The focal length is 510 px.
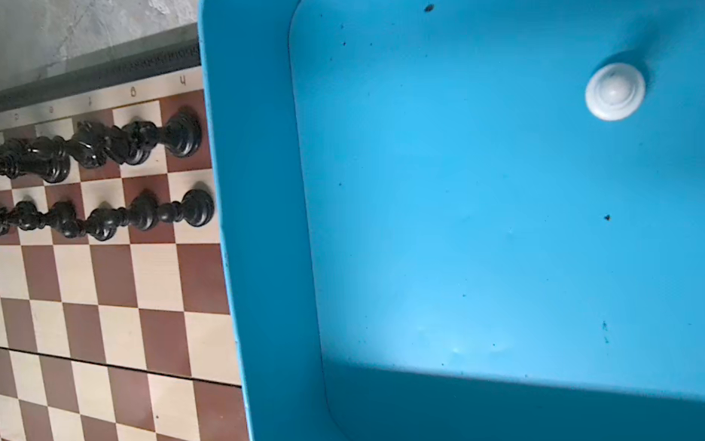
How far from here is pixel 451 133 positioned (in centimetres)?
18.7

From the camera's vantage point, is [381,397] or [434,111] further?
[381,397]

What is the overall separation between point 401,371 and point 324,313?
1.56 inches

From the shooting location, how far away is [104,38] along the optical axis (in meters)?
0.258

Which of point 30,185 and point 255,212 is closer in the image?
point 255,212

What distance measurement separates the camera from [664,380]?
0.553ft

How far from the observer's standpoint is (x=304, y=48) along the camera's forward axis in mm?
206

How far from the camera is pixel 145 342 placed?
25.1 centimetres

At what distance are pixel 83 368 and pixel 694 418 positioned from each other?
28.2 cm

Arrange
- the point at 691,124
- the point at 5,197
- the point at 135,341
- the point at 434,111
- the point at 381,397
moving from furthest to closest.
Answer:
the point at 5,197 > the point at 135,341 > the point at 381,397 > the point at 434,111 > the point at 691,124

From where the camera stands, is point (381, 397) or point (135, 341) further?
point (135, 341)

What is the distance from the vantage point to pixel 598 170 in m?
0.170

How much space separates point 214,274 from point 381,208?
0.082 meters

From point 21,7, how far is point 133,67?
0.369ft

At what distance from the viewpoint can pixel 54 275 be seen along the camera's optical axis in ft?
0.903

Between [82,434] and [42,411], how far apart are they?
0.038m

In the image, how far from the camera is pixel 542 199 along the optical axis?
6.99 inches

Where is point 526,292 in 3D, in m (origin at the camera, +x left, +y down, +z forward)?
(-0.060, 0.024, 0.184)

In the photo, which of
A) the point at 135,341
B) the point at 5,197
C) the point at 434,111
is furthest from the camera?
the point at 5,197

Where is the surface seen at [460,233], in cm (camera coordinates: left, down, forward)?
(-3.9, 0.5, 19.1)

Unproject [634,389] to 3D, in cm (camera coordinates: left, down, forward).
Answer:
(-9.2, 5.2, 17.3)

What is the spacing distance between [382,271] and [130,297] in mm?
134

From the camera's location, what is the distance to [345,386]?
0.720ft
